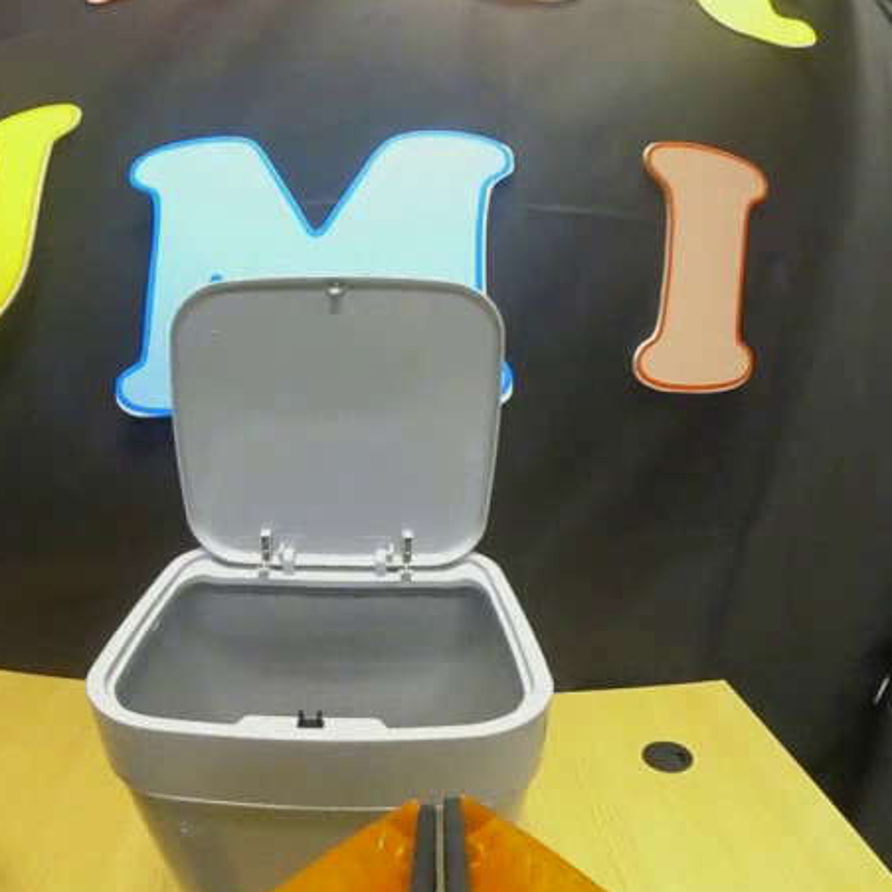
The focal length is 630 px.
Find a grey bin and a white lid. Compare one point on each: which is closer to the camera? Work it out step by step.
Grey bin: pixel (323, 685), depth ≈ 43.0 cm
White lid: pixel (331, 368), depth ≈ 33.8 cm
Compare the depths: 33.8 < 43.0
Answer: white lid
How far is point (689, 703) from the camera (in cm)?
68.2
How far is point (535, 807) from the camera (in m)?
0.513
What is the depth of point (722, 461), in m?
0.616
